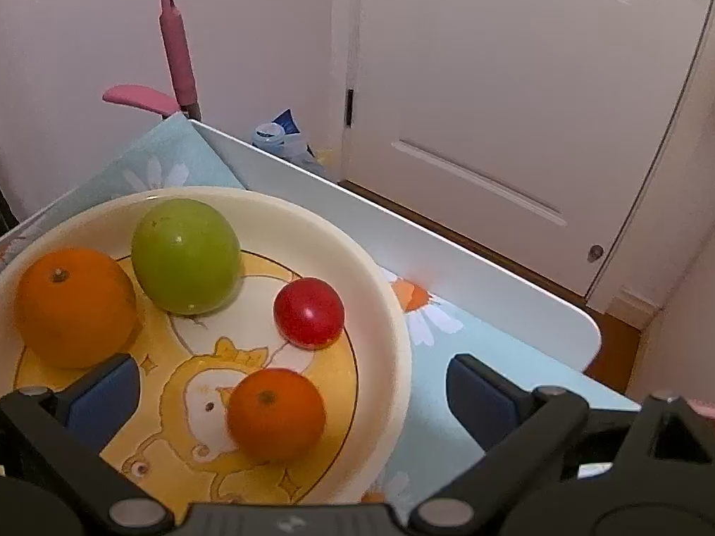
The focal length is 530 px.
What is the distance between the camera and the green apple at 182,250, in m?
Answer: 0.228 m
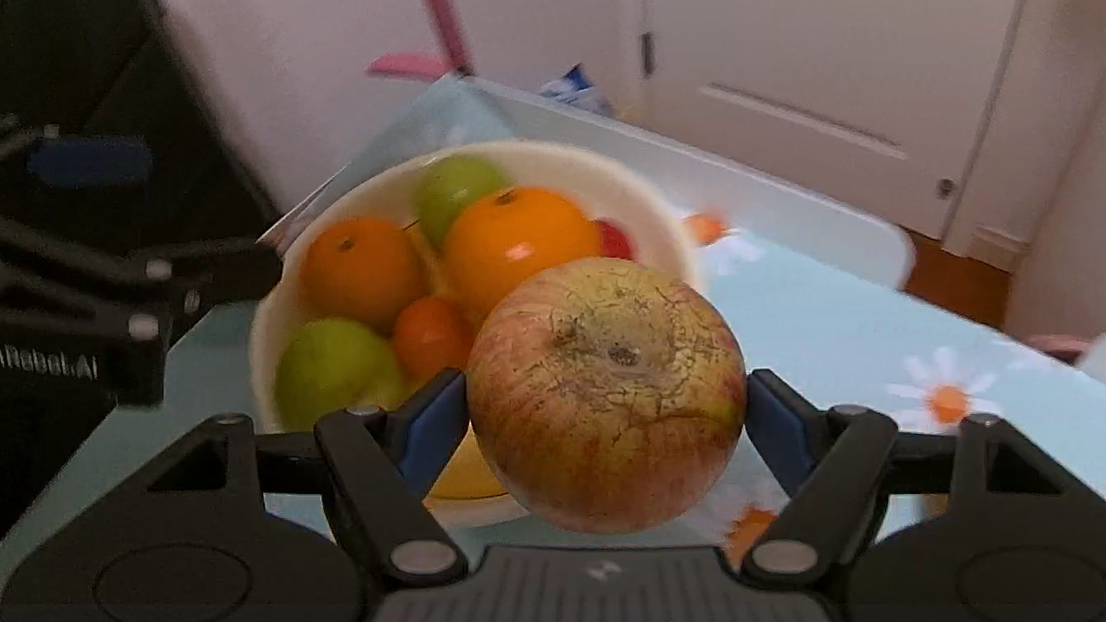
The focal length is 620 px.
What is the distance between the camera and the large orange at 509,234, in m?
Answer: 0.224 m
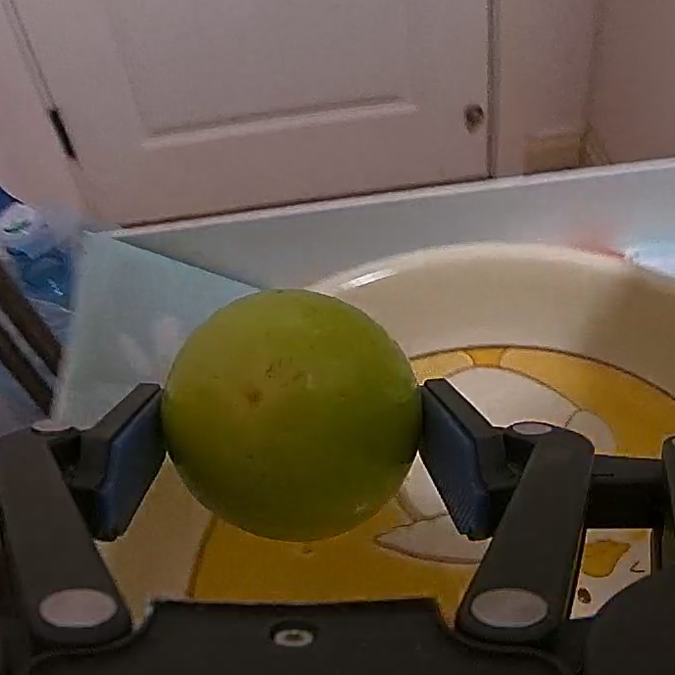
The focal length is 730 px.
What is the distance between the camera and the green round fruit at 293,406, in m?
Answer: 0.122 m
